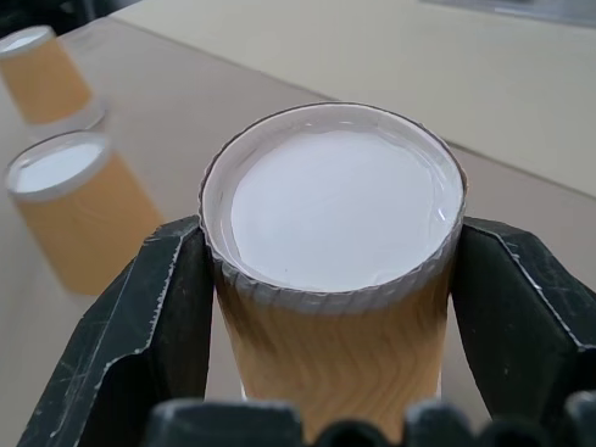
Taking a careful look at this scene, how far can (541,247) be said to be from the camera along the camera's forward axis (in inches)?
3.00

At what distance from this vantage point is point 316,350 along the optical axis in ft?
0.283

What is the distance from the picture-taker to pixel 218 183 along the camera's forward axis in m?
0.103

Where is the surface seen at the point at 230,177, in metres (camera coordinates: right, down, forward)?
(-0.015, -0.010, 0.105)

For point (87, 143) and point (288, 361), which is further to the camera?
point (87, 143)

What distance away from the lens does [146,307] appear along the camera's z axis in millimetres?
65

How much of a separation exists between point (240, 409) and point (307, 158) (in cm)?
6.3

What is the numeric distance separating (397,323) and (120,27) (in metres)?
0.709

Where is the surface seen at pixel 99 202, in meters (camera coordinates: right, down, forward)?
(-0.098, -0.010, 0.235)

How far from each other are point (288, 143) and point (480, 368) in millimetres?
62

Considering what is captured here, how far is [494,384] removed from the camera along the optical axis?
0.080 m

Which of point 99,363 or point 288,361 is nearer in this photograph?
point 99,363

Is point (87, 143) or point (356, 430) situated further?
point (87, 143)

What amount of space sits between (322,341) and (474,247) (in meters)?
0.033

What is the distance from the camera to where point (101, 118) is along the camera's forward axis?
45.2cm

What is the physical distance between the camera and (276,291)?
0.080m

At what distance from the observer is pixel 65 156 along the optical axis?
23.7cm

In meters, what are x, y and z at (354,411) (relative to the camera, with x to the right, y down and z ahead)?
(0.011, 0.036, 0.094)

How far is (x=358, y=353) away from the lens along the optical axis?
8.6 cm

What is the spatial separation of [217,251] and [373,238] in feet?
0.093

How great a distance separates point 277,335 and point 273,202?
0.088ft

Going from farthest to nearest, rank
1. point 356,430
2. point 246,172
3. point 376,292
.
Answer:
point 246,172 > point 376,292 > point 356,430

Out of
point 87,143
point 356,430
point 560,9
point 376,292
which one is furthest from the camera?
point 560,9
